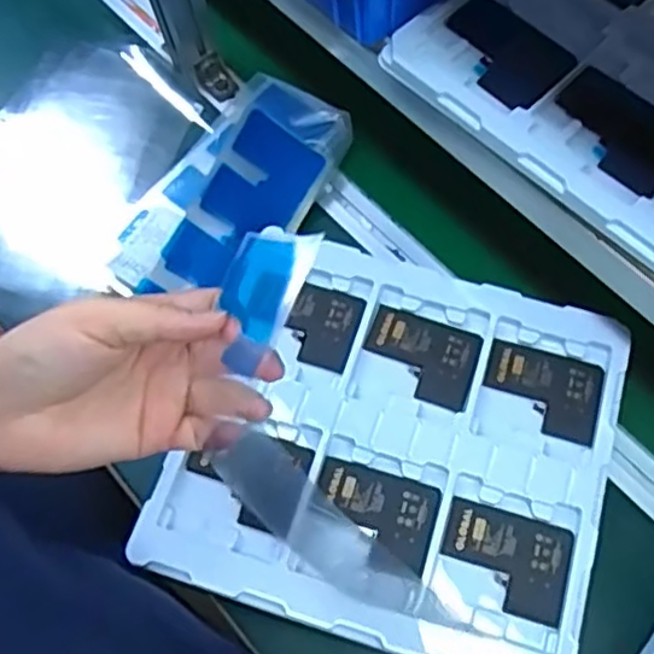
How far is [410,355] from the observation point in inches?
23.09

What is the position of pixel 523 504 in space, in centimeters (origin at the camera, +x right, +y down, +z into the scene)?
(14.5, 13.1, 54.1)

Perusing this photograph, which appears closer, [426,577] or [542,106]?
[542,106]

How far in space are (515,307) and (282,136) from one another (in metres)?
0.274

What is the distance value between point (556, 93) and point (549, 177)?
6.9 centimetres

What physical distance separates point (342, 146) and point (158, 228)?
0.193 meters

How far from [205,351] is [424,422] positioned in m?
0.246

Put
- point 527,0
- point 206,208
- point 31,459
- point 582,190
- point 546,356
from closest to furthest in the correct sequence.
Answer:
point 31,459 < point 582,190 < point 527,0 < point 546,356 < point 206,208

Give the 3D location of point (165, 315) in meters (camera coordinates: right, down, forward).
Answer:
(-0.071, -0.006, 0.336)

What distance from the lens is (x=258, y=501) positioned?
55.8cm

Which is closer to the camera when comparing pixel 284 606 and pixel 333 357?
pixel 284 606

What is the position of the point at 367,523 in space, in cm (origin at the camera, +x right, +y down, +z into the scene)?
(3.1, 14.3, 54.8)

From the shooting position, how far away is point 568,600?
515 mm

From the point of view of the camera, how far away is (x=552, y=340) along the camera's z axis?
57.7cm

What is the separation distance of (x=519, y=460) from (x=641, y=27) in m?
0.326

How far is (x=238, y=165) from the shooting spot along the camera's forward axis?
2.206ft

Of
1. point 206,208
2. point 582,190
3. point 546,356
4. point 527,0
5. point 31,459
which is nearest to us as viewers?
point 31,459

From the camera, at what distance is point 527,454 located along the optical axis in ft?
1.797

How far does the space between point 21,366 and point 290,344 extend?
0.945ft

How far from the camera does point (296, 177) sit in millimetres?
692

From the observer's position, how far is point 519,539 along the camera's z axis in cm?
53.2

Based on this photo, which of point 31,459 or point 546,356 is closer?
point 31,459

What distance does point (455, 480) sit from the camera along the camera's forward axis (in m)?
0.549
